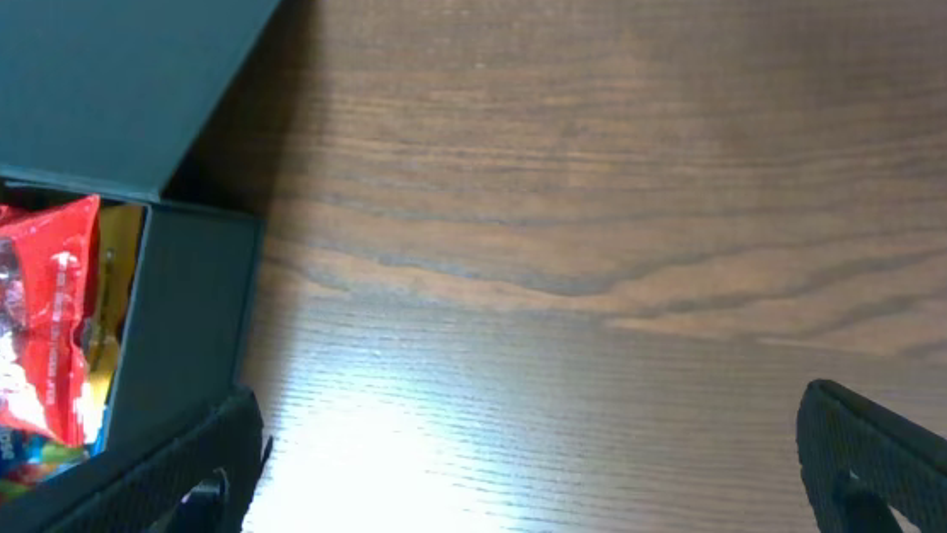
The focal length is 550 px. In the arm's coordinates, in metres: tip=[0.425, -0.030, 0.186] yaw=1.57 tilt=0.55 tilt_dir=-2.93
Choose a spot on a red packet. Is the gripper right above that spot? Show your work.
Red packet: pixel (40, 244)
Where the gripper would land: (569, 330)
Error right in the image ≈ -0.230 m
Error up in the image ≈ 0.039 m
Image right, in the arm's axes = (cos(yaw), sin(yaw)) = (cos(1.57), sin(1.57)) = (0.001, 1.000)
Image up, in the arm's axes = (-sin(yaw), cos(yaw)) = (-1.000, 0.001)
Move = error right × image right + error up × image up = -0.230 × (0.001, 1.000) + 0.039 × (-1.000, 0.001) = (-0.039, -0.230) m
Goal = tip + move = (0.425, -0.030) + (-0.039, -0.230) = (0.386, -0.260) m
Distance to move = √((-0.039)² + (-0.230)²) = 0.233 m
Lined up (within 0.02 m)? 0.233 ≥ 0.02, so no
